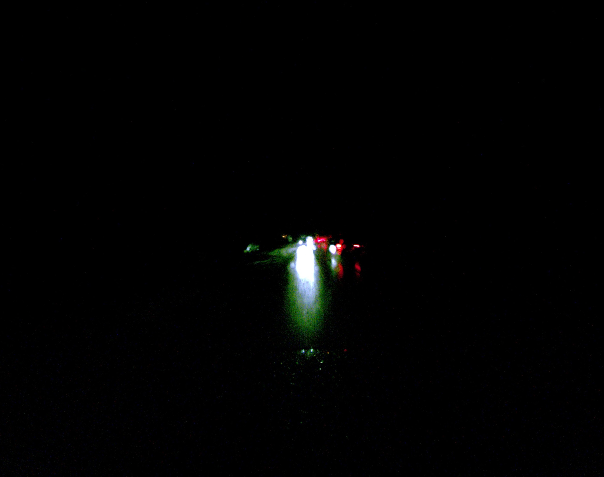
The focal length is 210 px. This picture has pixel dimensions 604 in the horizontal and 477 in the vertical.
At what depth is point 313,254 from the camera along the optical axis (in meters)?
21.0

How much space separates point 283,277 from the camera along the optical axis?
935 centimetres

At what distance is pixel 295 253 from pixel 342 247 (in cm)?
931

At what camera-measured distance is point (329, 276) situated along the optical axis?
30.2ft

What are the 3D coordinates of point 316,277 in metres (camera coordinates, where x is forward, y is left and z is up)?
(9.06, -0.55, -1.56)

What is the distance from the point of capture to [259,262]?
16.4 meters

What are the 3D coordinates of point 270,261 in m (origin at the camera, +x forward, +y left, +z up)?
(16.41, 2.54, -1.59)

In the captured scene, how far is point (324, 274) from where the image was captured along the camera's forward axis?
32.3 ft

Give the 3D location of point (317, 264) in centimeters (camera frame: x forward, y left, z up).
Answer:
(1313, -88, -149)

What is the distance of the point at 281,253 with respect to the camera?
2358 cm

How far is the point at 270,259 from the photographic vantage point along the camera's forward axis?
18.1 m

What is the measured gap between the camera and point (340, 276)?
9200mm

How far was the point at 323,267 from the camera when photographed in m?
11.9

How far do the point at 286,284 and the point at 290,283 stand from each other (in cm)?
17
